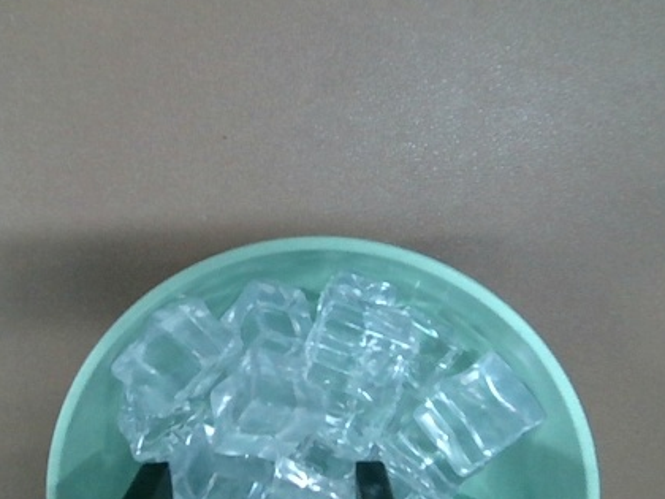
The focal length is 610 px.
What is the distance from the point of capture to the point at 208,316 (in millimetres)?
154

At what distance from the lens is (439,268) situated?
5.68 inches

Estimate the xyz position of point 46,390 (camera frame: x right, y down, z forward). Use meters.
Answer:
(-0.095, 0.047, 0.197)

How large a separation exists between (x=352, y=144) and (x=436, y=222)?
0.117 feet

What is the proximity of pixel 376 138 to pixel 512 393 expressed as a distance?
8.5 centimetres

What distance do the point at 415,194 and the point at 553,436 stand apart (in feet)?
0.27

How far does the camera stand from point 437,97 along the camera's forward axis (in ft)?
0.63

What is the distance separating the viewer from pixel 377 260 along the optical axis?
14.6 centimetres

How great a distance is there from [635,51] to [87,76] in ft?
0.55

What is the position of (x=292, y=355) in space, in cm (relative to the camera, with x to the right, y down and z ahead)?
(-1.1, 2.8, 15.9)

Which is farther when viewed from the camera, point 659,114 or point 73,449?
point 659,114

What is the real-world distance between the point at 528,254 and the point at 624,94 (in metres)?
0.06

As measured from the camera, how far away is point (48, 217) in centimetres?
19.2

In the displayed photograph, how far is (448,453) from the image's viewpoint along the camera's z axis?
16.2cm

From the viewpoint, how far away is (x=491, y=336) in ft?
0.51

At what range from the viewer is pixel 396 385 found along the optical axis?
0.16 metres

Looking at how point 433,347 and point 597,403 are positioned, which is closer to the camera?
point 433,347

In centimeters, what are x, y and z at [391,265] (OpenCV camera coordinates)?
(1.4, 0.4, 14.7)

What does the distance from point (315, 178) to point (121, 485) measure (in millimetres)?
106

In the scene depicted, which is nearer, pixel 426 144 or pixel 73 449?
pixel 73 449

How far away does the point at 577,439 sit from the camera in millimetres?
147
